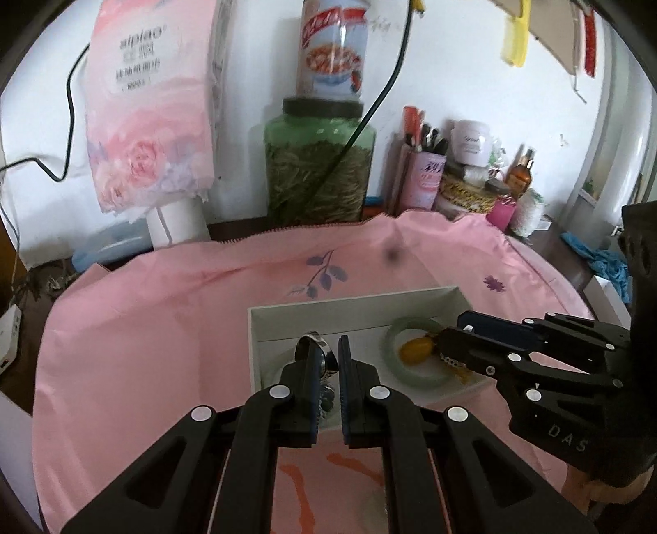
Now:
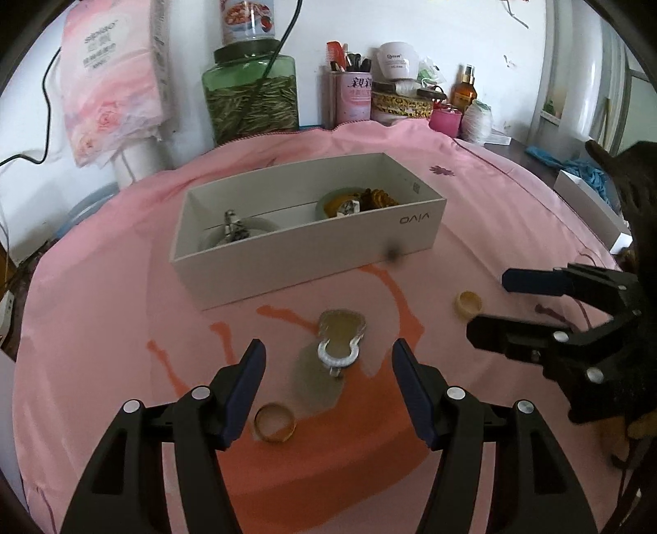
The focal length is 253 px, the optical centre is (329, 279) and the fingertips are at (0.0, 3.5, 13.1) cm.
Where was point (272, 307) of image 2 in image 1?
[342, 456]
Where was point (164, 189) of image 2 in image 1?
[210, 270]
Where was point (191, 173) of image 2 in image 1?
[245, 260]
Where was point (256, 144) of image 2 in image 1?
[322, 237]
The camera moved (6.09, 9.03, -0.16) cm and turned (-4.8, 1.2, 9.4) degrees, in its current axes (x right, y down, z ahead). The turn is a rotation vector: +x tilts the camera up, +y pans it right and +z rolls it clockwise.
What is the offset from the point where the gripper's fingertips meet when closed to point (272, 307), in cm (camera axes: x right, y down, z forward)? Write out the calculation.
Match in image 1: (342, 456)
Lens distortion: too large to triangulate
Estimated depth ≈ 15.7 cm
Right of the camera = (x - centre x) × depth / focal length = (272 - 329) × 15.7 / 253 = -3.5 cm
Down from the camera = (y - centre y) × depth / focal length = (307 - 279) × 15.7 / 253 = 1.7 cm
From the fingertips = (right, down, depth) - fingertips = (-3.5, 1.7, 15.7) - (0.0, 3.5, 13.1) = (-3.5, -1.8, 2.6) cm
Between the fingers? no
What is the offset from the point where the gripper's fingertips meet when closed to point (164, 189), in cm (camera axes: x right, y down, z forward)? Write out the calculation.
Match in image 1: (210, 270)
Lens distortion: too large to triangulate
Estimated depth ≈ 22.2 cm
Right of the camera ≈ -18.2 cm
Down from the camera ≈ -9.9 cm
From the fingertips = (right, down, depth) - fingertips = (-18.2, -9.9, 22.2) - (0.0, 3.5, 13.1) = (-18.2, -13.4, 9.1) cm
Between the fingers? no
